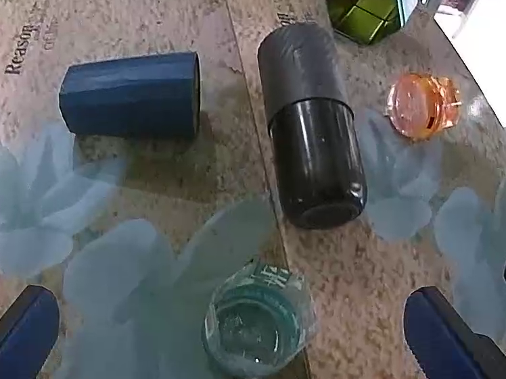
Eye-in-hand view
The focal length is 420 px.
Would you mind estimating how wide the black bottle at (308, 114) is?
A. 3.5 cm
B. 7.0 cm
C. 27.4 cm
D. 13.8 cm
B.
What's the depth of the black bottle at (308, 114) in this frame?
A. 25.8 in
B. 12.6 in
B.
